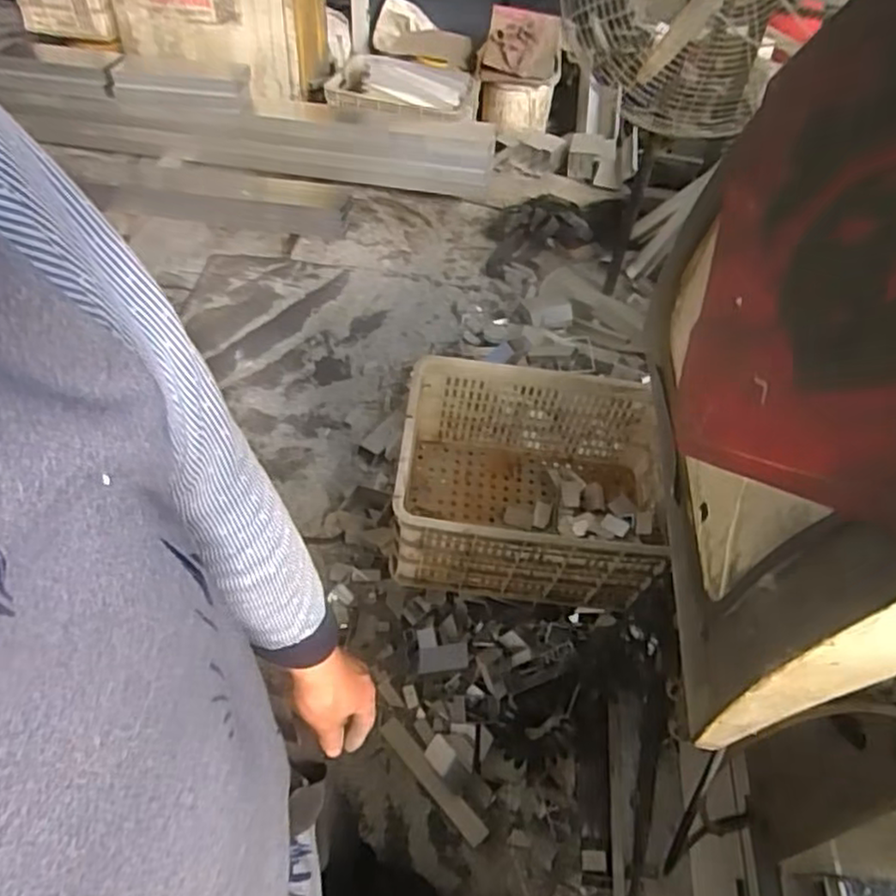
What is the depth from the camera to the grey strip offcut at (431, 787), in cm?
128.0
